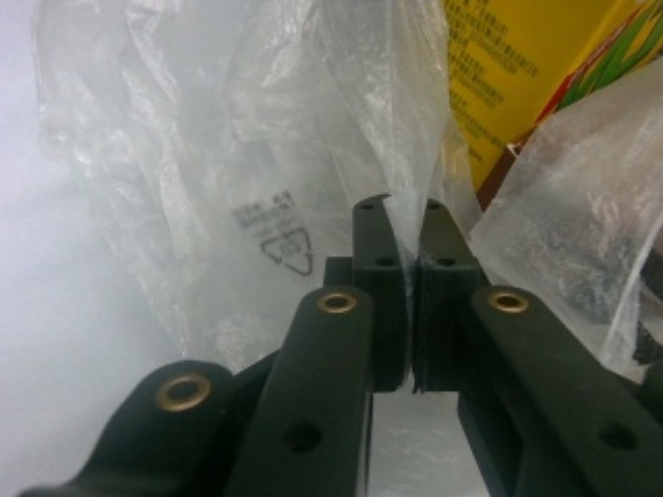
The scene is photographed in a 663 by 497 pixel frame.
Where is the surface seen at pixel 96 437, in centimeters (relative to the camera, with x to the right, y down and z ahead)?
(-5.6, 4.5, 11.2)

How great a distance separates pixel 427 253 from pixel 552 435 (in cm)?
4.2

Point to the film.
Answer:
(239, 156)

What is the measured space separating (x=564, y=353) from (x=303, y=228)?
0.271 feet

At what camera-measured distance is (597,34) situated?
84 millimetres

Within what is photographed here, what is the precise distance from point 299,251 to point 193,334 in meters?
0.035

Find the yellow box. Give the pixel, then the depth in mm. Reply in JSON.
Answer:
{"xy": [527, 63], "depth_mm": 94}

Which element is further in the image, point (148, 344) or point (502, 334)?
point (148, 344)

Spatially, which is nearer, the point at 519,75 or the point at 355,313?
the point at 355,313

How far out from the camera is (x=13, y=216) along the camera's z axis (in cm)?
13.7

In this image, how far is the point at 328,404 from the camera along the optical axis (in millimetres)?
55

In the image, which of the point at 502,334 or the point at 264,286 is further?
the point at 264,286

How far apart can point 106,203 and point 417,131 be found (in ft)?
0.314

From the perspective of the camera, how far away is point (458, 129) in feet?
0.362

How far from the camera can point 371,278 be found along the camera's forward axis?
0.264ft

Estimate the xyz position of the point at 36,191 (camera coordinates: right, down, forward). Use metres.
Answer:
(-0.089, -0.017, 0.142)

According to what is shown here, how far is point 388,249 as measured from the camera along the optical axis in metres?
0.087

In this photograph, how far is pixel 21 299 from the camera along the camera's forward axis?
12.6 centimetres

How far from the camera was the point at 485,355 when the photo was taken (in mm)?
66
